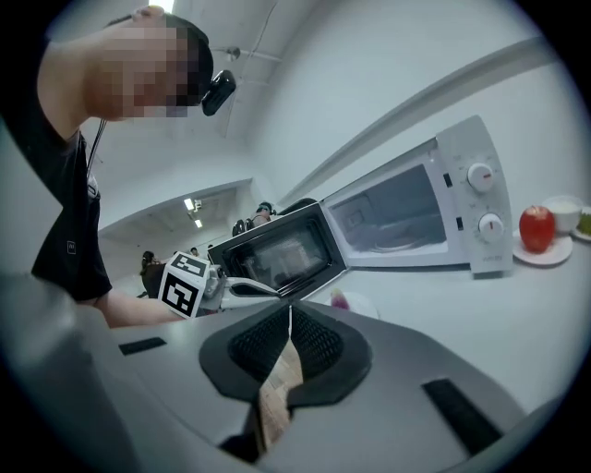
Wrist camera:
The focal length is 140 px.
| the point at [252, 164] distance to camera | 8.4ft |
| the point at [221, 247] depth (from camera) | 1.1ft |
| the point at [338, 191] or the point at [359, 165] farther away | the point at [359, 165] |
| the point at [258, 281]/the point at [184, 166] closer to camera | the point at [258, 281] |
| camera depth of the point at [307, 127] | 4.7ft |
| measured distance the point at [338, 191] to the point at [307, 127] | 5.1ft |
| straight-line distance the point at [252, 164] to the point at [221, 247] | 8.9ft |
